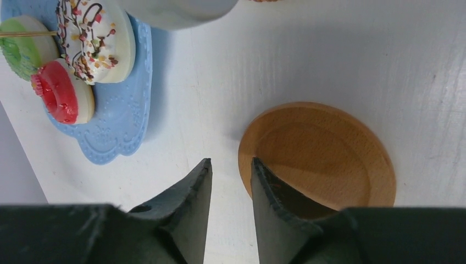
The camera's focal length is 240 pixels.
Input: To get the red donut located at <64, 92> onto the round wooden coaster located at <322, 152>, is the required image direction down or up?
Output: down
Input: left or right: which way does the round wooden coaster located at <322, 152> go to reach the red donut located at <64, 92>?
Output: left
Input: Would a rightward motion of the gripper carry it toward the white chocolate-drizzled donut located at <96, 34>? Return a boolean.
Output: false
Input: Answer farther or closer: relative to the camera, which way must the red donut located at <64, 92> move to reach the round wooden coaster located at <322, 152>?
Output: closer
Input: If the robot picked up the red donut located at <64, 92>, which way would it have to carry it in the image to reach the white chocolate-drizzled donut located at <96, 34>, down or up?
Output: up
